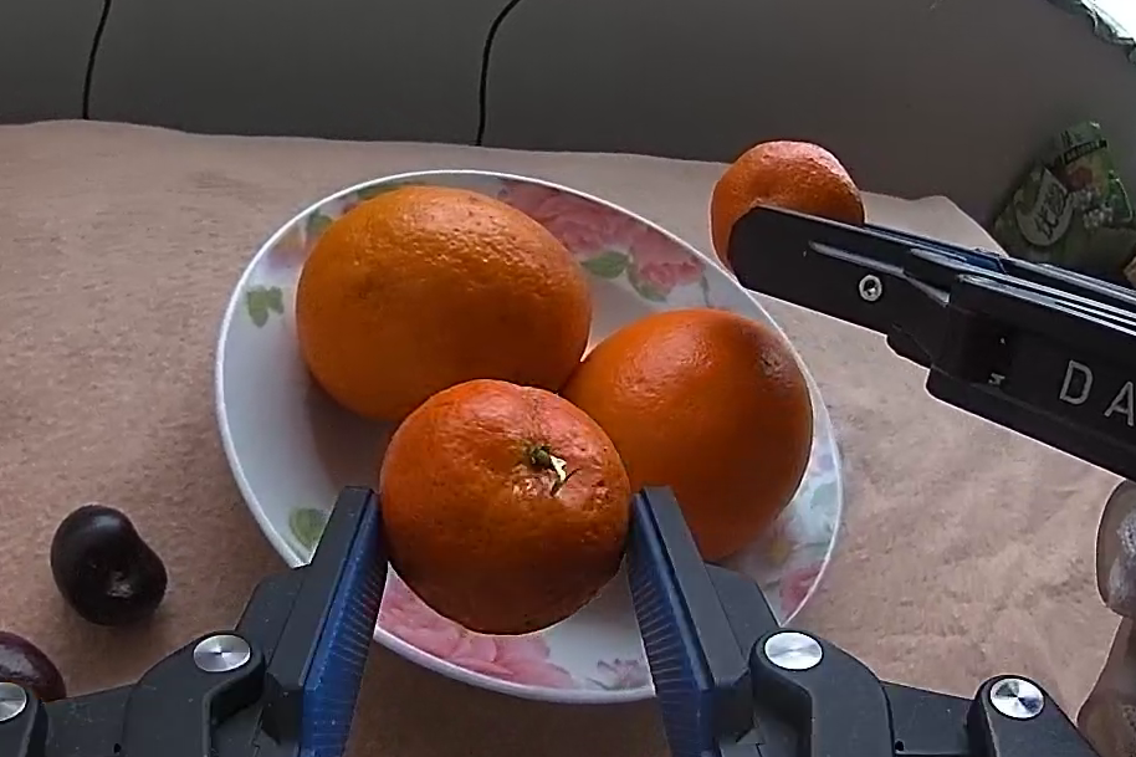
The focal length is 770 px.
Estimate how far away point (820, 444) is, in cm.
21.7
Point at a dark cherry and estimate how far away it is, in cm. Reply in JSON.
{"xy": [111, 574], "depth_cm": 13.9}
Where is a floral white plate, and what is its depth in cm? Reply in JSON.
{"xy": [297, 446], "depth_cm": 17.6}
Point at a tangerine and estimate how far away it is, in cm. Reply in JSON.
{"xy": [505, 496], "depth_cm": 10.3}
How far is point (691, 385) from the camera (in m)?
0.168
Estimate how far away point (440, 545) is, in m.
0.103
